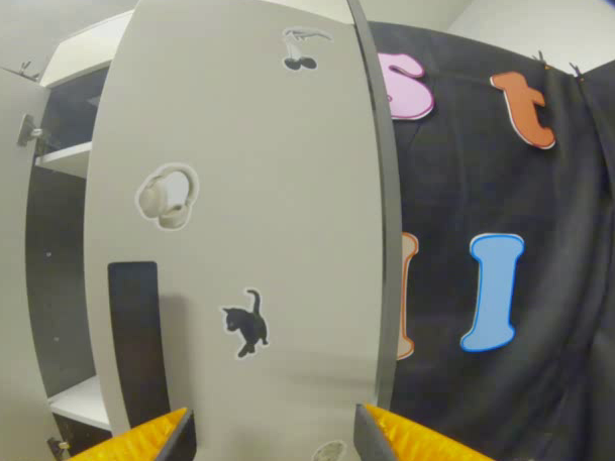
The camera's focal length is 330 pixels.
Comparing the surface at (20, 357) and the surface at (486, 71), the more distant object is the surface at (486, 71).
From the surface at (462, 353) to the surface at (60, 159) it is 93.7 cm.
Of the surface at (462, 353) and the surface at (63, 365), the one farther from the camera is the surface at (462, 353).
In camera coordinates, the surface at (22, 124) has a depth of 32.1 cm.
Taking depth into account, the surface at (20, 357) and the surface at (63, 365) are 11.8 cm apart.
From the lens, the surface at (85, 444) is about 36.5 cm away.
